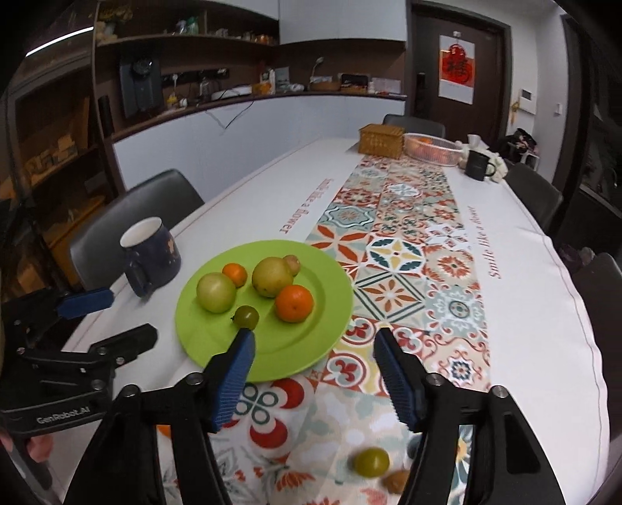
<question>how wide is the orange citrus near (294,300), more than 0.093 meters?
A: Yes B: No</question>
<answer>B</answer>
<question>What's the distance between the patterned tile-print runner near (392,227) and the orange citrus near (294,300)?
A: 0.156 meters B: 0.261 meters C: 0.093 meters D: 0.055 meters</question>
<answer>B</answer>
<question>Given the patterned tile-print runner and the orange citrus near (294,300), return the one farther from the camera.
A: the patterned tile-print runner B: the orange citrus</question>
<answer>A</answer>
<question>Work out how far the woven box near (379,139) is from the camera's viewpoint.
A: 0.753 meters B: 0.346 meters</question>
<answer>A</answer>
